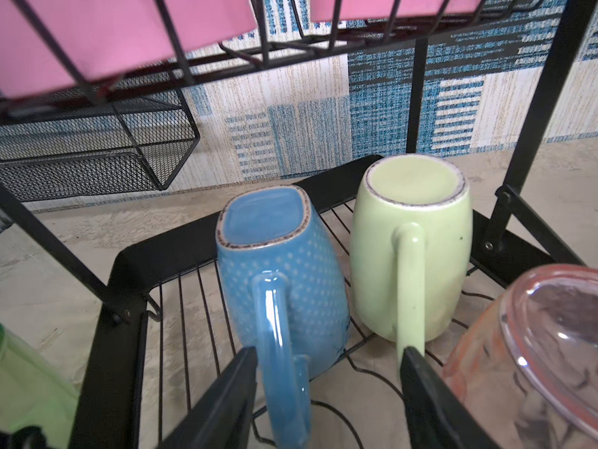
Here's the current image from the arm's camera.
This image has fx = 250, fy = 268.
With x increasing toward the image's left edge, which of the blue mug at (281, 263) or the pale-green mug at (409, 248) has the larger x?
the blue mug
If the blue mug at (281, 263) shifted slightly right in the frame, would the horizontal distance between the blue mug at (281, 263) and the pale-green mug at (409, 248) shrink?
yes
